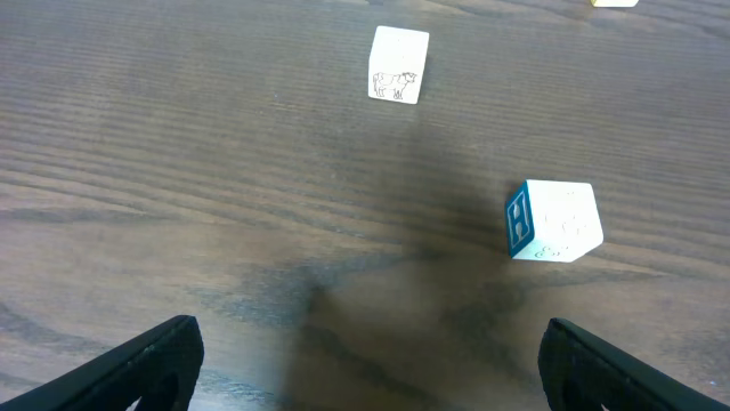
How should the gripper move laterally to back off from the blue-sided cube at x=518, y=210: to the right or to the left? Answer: left
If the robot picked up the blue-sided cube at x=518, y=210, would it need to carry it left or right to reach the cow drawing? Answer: left
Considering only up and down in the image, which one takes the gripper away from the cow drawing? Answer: down
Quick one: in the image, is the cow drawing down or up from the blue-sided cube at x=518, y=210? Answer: up
